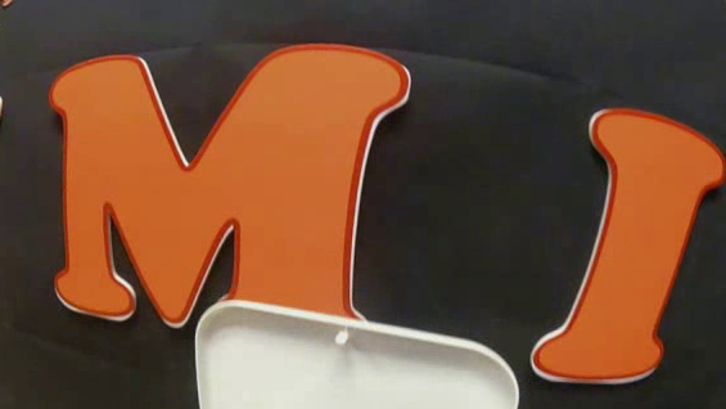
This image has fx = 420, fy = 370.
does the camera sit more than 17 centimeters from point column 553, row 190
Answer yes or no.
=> Yes
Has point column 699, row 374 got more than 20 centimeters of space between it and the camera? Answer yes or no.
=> Yes
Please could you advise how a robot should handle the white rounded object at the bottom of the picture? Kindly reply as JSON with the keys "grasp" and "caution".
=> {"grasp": "pinch the thin raised rim gently", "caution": "part of it is out of view, so look at the whole object before gripping, and check whether it is attached to anything"}
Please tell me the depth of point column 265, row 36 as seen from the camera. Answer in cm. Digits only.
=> 30.7
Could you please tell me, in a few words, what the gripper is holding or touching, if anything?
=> Can't tell; no gripper fingers clearly visible
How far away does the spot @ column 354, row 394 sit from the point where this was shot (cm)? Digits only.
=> 19.3
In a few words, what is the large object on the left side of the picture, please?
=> An orange letter M
